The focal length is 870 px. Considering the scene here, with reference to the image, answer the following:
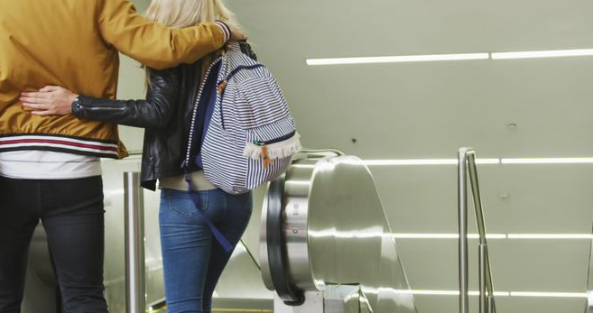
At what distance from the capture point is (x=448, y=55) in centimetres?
786

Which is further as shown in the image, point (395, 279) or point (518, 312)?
point (518, 312)

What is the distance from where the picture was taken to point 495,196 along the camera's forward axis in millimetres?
9342

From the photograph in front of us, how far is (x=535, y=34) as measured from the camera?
24.8 ft

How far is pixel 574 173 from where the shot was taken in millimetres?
8948

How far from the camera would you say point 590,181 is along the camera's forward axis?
8.99 m

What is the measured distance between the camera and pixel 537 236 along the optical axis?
384 inches

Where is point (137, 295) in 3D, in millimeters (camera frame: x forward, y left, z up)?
(4361, 792, -692)

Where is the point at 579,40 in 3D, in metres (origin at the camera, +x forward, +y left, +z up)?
(7.54, -2.48, 1.02)

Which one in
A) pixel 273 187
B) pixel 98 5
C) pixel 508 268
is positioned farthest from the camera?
pixel 508 268

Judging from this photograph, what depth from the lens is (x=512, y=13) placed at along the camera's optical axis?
7413 millimetres

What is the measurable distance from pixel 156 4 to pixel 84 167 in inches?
21.7

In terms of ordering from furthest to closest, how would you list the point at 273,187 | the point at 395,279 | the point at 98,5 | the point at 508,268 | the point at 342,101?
1. the point at 508,268
2. the point at 342,101
3. the point at 395,279
4. the point at 273,187
5. the point at 98,5

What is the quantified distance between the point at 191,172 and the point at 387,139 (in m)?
6.36

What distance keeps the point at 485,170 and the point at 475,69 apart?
1.50 metres

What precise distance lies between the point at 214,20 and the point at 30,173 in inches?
27.8

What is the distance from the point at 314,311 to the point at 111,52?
2661 mm

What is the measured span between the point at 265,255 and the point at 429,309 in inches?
259

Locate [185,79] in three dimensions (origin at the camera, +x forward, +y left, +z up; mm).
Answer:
(2639, 337, 233)

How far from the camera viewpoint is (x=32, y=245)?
515cm

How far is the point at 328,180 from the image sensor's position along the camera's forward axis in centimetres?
530

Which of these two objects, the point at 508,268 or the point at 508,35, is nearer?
the point at 508,35

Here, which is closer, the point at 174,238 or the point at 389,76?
the point at 174,238
